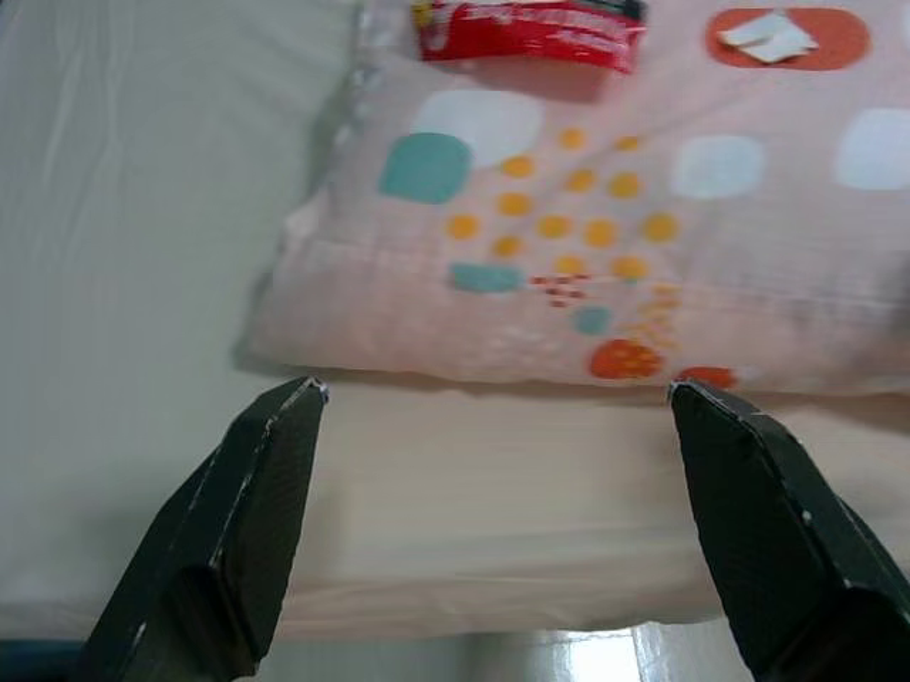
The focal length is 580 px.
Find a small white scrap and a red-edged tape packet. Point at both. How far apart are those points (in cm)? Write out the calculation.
Small white scrap: at (769, 36), depth ≈ 29.3 cm
Red-edged tape packet: at (592, 31), depth ≈ 27.9 cm
Offset across the image ≈ 9.5 cm
Depth offset = 29.3 - 27.9 = 1.4 cm
Distance = √(offset across the image² + depth offset²) = √(9.5² + 1.4²) = 9.6 cm
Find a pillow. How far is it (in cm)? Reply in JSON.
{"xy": [690, 216], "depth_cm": 27.6}
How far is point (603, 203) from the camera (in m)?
0.283
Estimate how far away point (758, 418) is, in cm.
8.7
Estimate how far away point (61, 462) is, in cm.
36.5
